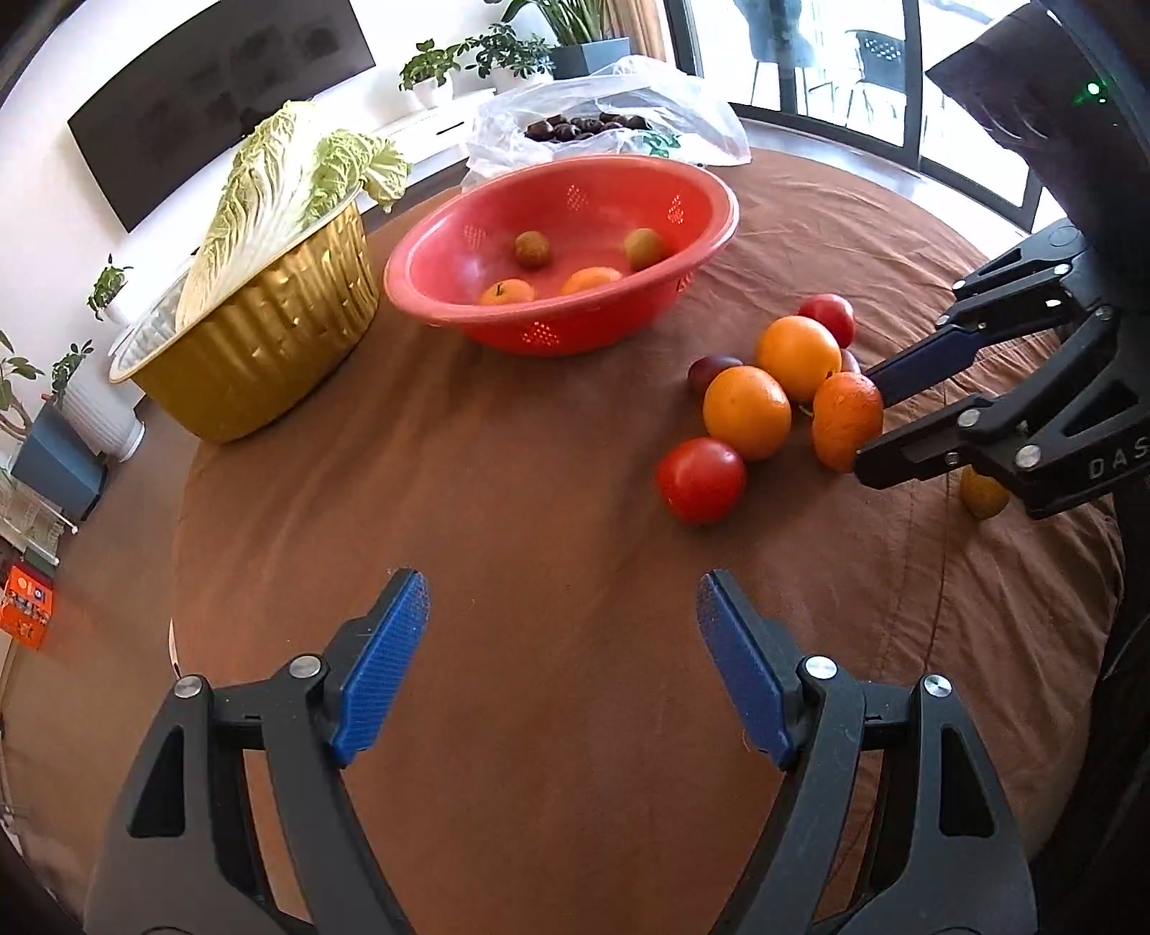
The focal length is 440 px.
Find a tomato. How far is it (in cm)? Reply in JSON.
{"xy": [701, 478], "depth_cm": 14.2}
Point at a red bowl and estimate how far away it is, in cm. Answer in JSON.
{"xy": [584, 203], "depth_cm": 27.6}
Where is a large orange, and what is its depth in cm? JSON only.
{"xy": [744, 403], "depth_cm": 14.9}
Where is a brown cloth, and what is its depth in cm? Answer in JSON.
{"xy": [560, 774], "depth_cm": 11.8}
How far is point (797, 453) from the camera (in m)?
0.16
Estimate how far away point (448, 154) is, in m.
1.81
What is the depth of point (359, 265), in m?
0.28
